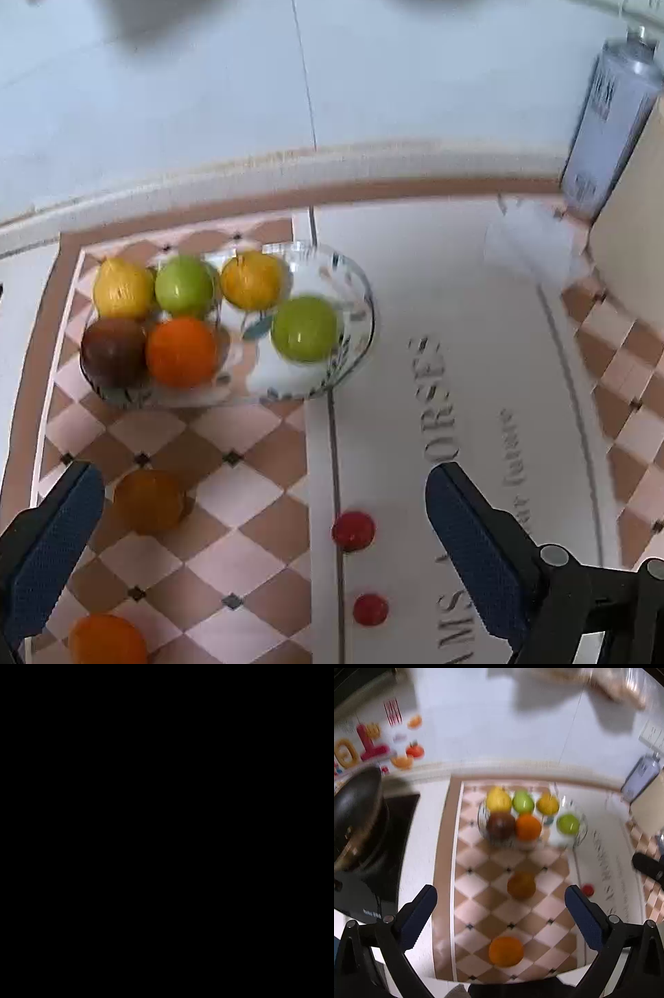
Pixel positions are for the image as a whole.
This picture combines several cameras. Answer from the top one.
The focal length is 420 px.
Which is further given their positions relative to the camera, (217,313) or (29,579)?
(217,313)

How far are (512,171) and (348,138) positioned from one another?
21.6cm

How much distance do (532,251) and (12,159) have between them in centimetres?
59.5

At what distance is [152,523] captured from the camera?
10.47 inches

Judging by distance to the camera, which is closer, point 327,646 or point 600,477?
point 327,646

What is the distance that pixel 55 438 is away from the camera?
1.115 feet

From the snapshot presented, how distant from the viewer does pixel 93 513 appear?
91 mm

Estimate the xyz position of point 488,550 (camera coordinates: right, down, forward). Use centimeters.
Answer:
(3.5, 4.5, 7.7)

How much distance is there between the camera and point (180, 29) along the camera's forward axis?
295 millimetres

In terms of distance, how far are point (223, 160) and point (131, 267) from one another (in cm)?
17.5

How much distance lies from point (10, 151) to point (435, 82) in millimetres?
481

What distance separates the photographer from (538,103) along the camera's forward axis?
398 mm

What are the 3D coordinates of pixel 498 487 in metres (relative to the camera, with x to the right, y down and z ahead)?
(0.139, 0.122, 0.310)

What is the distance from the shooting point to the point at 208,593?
274 mm

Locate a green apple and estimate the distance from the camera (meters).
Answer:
(303,328), 0.327 meters

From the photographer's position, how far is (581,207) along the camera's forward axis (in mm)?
442

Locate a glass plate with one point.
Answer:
(351, 321)

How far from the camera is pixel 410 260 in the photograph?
0.423m

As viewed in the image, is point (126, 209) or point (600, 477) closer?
point (600, 477)
